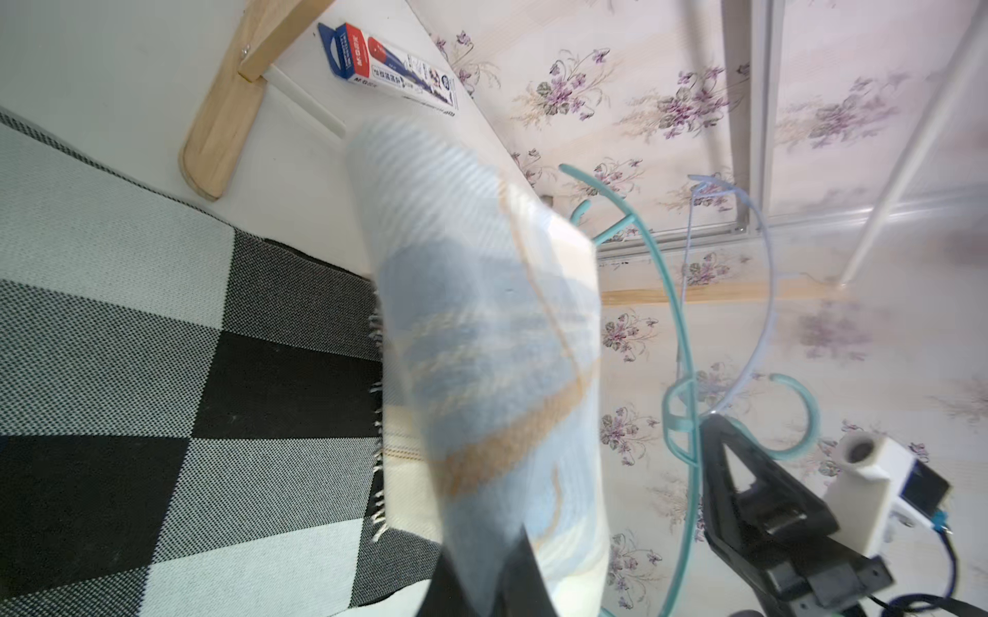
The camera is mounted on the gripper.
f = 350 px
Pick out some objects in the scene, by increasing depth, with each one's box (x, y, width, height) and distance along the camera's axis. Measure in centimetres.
1. black white checkered cloth: [0, 112, 438, 505]; 24.2 cm
2. wooden clothes rack: [179, 0, 154, 201]; 25.8 cm
3. toothpaste box: [317, 23, 141, 93]; 36.1 cm

